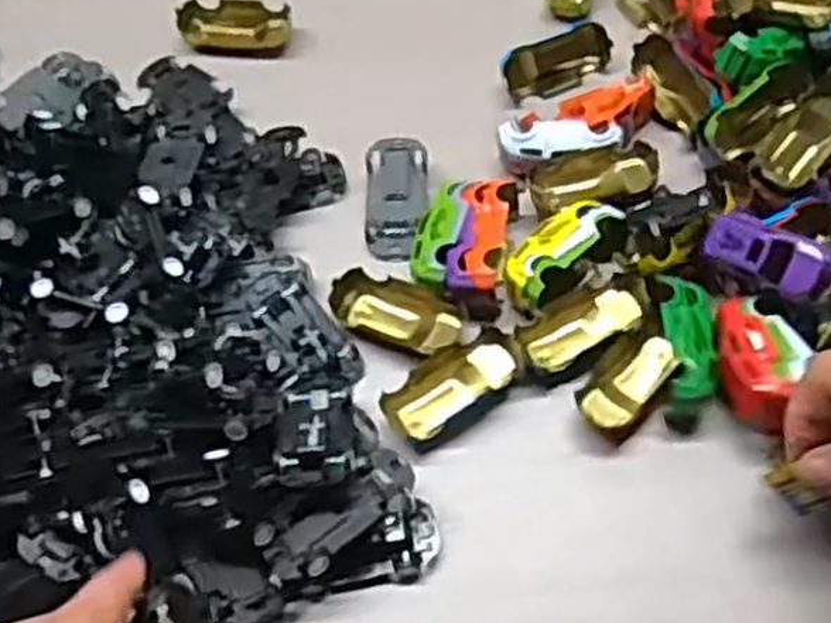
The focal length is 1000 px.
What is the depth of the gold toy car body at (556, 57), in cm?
55.2
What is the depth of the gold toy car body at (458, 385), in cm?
44.3
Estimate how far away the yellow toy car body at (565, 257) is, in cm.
46.9
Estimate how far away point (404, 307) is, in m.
0.455
